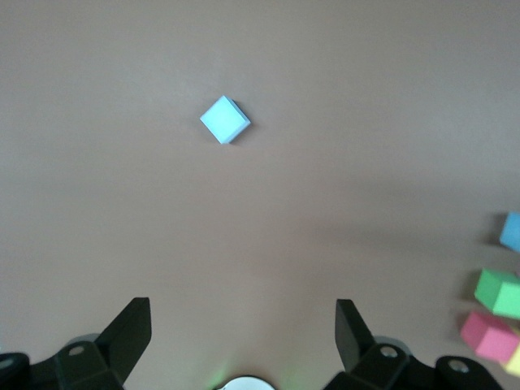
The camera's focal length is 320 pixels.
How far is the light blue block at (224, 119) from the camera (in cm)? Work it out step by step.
Physical span ~ 6.7 cm
Endpoints: (212, 106), (238, 134)
Span in the image = sqrt((238 - 212)**2 + (134 - 106)**2) = 38 px
Depth = focal length * physical span / span in the image = 320 * 6.7 / 38 = 56.4 cm
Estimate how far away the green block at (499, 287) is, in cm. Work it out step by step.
Physical span ~ 7.9 cm
Endpoints: (495, 314), (502, 272)
Span in the image = sqrt((502 - 495)**2 + (314 - 272)**2) = 43 px
Depth = focal length * physical span / span in the image = 320 * 7.9 / 43 = 58.8 cm
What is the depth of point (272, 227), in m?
0.65
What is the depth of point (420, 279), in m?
0.64
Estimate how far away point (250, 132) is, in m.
0.62
